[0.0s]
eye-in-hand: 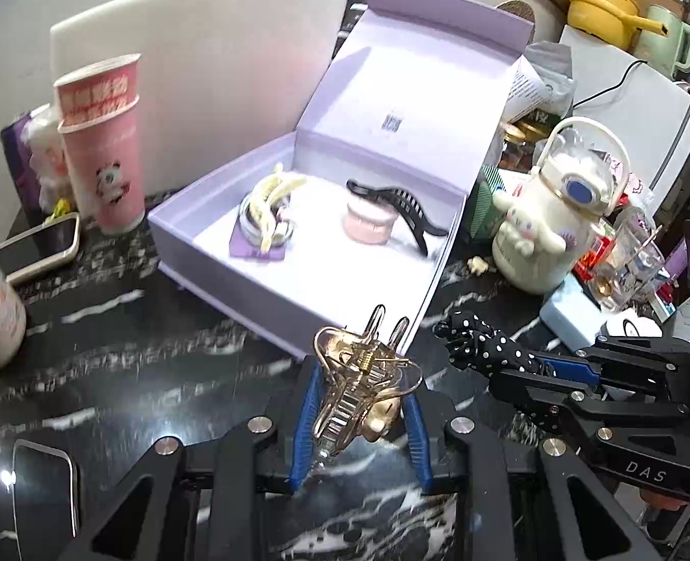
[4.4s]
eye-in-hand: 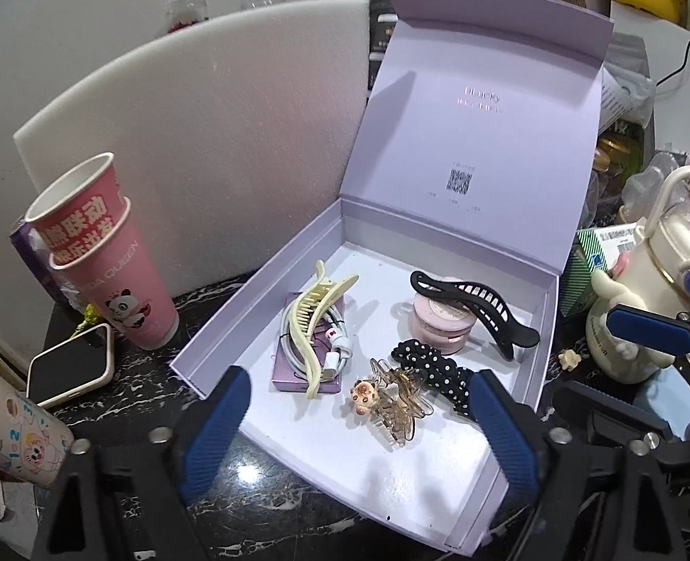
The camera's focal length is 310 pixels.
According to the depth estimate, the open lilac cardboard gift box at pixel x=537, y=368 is 18.2 cm from the camera.
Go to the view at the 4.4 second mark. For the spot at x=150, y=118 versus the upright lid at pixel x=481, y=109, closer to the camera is the spot at x=150, y=118.
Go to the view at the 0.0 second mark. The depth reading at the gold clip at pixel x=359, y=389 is 10.8 cm.
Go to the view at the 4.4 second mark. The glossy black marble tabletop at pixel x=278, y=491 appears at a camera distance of 17.9 cm.
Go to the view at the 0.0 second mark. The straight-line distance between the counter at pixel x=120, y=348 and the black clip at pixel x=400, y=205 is 27.8 cm.
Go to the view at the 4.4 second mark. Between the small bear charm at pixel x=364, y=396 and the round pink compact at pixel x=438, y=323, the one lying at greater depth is the round pink compact.
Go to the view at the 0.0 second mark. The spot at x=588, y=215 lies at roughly 22.2 cm from the camera.
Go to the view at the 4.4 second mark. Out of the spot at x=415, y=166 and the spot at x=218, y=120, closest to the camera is the spot at x=218, y=120.
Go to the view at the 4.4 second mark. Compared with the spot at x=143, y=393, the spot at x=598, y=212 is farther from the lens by 9.1 cm.
